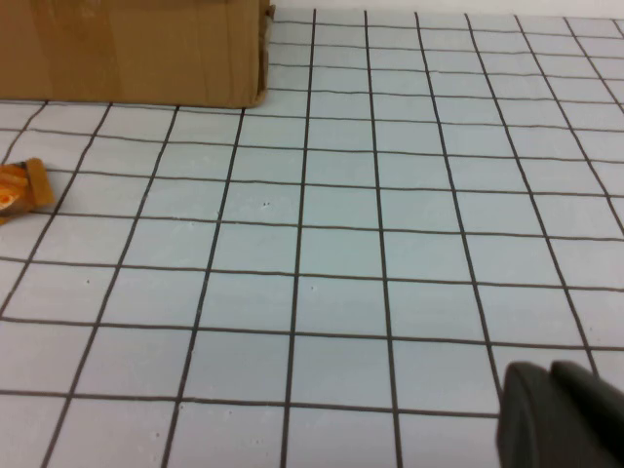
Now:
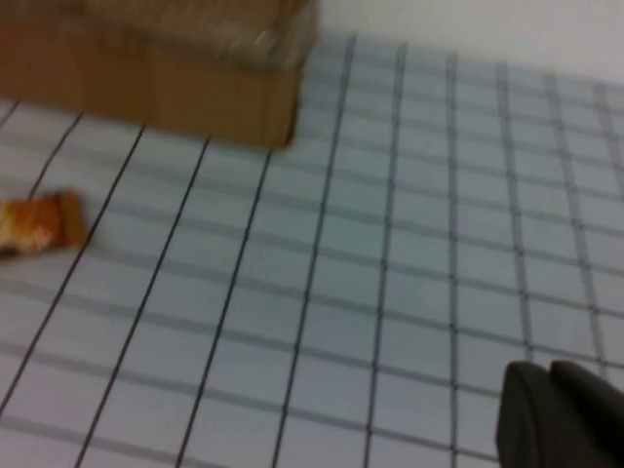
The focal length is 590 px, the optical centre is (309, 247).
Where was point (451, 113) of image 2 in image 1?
[424, 58]
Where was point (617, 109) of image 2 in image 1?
[591, 37]
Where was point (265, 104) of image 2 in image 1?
[230, 49]
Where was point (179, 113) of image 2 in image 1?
[144, 78]
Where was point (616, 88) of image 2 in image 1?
[585, 21]
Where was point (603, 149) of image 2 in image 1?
[584, 70]
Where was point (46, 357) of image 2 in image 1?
[21, 311]
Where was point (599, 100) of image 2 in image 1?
[570, 33]
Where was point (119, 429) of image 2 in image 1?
[108, 370]
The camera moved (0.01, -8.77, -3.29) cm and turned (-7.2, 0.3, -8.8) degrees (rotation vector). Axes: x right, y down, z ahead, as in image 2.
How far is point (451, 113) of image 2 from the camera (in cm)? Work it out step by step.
Same point in image 1: (424, 58)
Lens distortion: small
Corrected for the turn = (424, 58) rotated by (7.2, -0.3, 8.8) degrees = (461, -6)
Parallax in y = -6 − 113 = -119 px
Pixels from centre = -6 − 247 = -253 px
Depth = (focal length × move down − pixels from centre × move ahead) / parallax = (590 × (-8.77) − (-253) × (-3.29)) / (-119) = (-5174.3 − 832.37) / (-119) = -6006.67 / (-119) = 50.5 cm
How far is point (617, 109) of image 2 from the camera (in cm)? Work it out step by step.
Same point in image 1: (591, 37)
Lens distortion: small
Corrected for the turn = (591, 37) rotated by (7.2, -0.3, 8.8) degrees = (637, -1)
Parallax in y = -1 − 109 = -110 px
Pixels from centre = -1 − 247 = -248 px
Depth = (focal length × move down − pixels from centre × move ahead) / parallax = (590 × (-8.77) − (-248) × (-3.29)) / (-110) = (-5174.3 − 815.92) / (-110) = -5990.22 / (-110) = 54.5 cm
